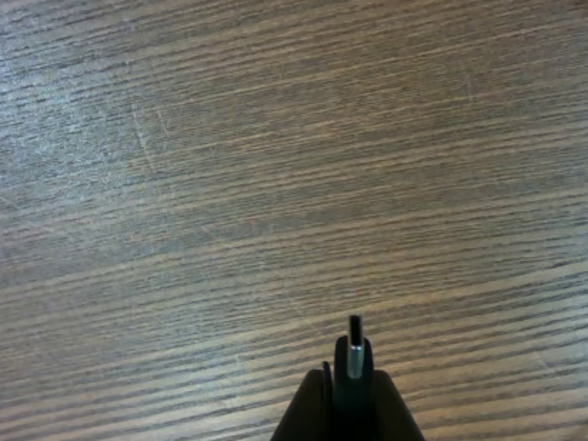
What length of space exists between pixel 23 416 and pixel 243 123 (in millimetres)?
144

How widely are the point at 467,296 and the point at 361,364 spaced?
0.086m

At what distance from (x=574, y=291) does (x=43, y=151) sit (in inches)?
7.16

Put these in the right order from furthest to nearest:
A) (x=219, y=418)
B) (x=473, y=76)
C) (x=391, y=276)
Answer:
(x=219, y=418), (x=391, y=276), (x=473, y=76)

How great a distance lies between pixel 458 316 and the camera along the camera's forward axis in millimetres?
155

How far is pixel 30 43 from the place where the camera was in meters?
0.150

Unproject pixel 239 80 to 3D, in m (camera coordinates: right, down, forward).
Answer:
(-0.016, -0.042, 0.144)

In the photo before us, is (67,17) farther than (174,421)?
No

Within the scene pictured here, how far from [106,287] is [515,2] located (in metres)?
0.161

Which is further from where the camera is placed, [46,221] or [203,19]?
[46,221]

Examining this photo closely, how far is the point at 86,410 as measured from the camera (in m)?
0.186

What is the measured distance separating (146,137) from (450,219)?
0.330 ft

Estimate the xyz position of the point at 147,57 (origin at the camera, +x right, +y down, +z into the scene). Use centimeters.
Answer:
(-4.3, -4.9, 14.6)

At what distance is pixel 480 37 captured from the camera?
130mm

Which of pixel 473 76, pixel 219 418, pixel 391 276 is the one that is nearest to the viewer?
pixel 473 76

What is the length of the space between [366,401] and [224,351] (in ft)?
0.331

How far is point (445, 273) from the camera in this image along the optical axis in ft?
0.496

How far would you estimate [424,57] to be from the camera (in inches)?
5.28

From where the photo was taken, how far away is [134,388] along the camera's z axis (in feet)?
0.593

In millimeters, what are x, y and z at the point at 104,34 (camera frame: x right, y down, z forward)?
(-56, -56, 146)

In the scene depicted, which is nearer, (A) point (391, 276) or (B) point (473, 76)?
(B) point (473, 76)

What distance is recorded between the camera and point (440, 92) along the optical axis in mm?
136

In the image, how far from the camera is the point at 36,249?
0.170 meters
